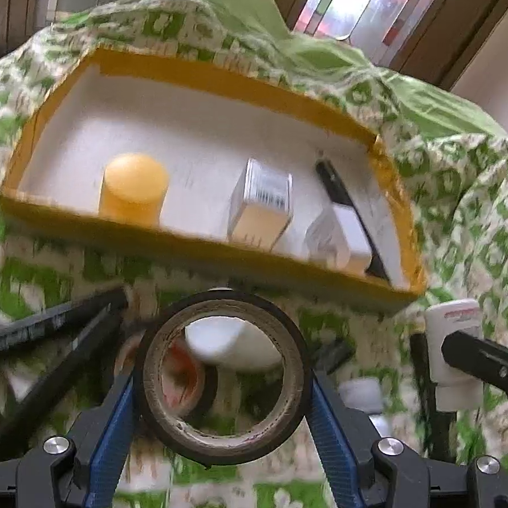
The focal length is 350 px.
Query: Which side of the photo, top or bottom, should a crop start from so that the black tape roll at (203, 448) disappears before the yellow round lid?
Result: bottom
Query: If pixels are streamed from the bottom row upward, does the yellow round lid arrive after the black tape roll?
Result: yes
Query: To bring the yellow round lid to the middle of the view, should the image content be dragged right or left?
Result: right
Query: Sorting objects by depth in ascending order, with depth measured from the camera, which comes first, the yellow round lid or the black tape roll?
Result: the black tape roll
Query: A crop window starts centred on the image; to move it farther from the yellow round lid, should it slide right or left?
Result: right
